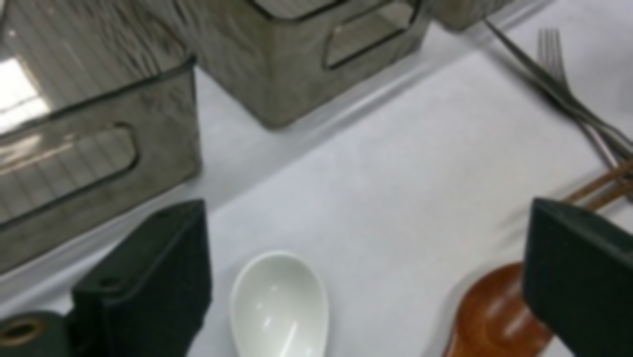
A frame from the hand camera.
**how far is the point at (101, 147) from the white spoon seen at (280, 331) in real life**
about 0.139 metres

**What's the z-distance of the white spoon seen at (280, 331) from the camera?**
about 0.198 metres

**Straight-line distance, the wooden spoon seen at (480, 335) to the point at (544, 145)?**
about 0.157 metres

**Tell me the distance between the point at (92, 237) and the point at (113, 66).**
about 0.121 metres

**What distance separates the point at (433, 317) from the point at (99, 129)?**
about 0.170 metres

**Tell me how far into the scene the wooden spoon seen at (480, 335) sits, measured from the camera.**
about 0.196 metres

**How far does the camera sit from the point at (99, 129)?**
about 0.174 metres

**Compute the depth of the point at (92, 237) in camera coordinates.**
about 0.214 metres

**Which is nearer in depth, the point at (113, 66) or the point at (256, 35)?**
the point at (256, 35)

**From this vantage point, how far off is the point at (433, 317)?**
about 0.213 metres

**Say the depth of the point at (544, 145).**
about 0.294 metres

